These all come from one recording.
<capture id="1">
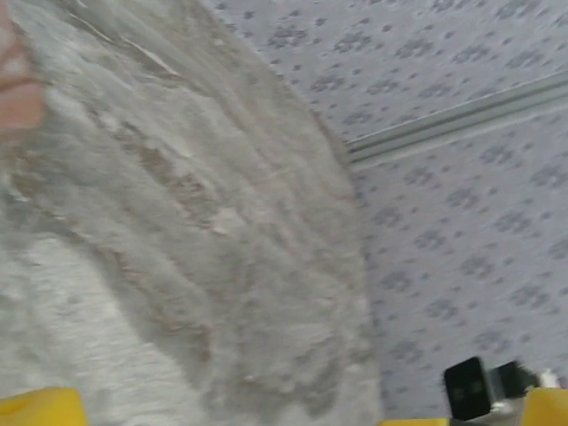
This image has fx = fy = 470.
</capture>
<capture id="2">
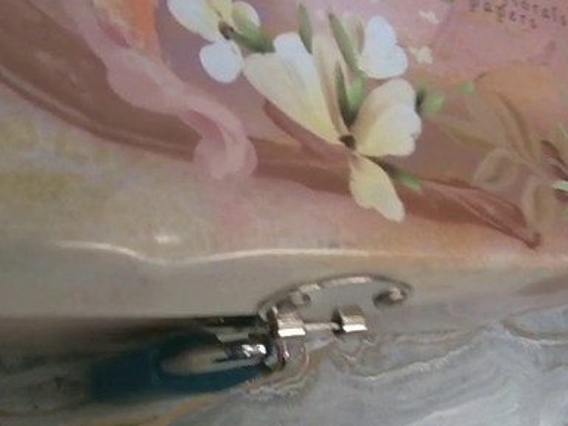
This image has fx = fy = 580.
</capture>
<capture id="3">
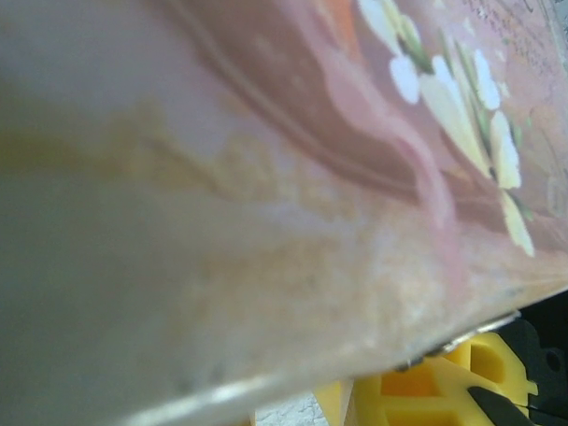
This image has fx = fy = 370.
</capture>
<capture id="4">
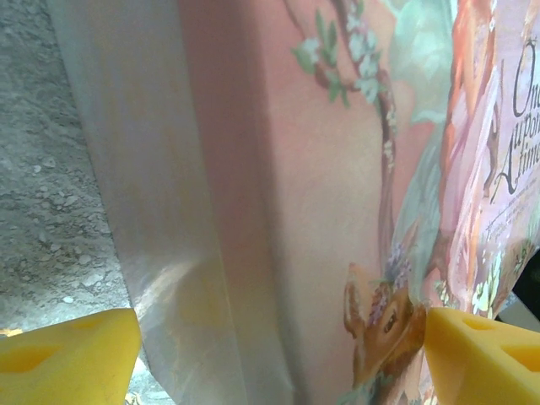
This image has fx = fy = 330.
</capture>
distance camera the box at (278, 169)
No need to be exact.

Approximately 2 inches.

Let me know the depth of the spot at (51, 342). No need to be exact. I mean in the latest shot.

Approximately 3 inches.

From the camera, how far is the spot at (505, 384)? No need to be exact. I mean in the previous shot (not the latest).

Approximately 4 inches.

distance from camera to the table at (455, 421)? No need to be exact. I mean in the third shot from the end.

Approximately 7 inches.

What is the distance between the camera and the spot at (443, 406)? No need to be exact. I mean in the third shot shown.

Approximately 2 inches.

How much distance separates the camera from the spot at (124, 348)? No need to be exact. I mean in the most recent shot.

Approximately 3 inches.

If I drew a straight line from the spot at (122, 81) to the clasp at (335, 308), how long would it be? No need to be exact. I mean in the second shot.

Approximately 2 inches.

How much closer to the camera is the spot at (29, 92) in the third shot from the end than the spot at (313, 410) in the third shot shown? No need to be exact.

6 inches.

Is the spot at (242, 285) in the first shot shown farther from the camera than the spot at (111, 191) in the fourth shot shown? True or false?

True.

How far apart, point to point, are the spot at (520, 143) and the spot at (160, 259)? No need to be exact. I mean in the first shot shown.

Approximately 25 inches.

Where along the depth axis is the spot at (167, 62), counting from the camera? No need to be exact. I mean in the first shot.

Approximately 17 inches.

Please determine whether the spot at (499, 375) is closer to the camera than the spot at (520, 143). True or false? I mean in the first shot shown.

True.

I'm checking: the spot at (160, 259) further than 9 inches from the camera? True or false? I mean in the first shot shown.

True.

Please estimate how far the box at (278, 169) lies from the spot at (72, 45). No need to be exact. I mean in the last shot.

Approximately 3 inches.

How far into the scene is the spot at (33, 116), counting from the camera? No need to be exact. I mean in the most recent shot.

Approximately 4 inches.

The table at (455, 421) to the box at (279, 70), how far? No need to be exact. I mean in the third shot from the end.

Approximately 6 inches.

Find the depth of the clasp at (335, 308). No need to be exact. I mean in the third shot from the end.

Approximately 3 inches.

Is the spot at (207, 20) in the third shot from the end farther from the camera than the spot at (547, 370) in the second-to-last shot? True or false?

False.

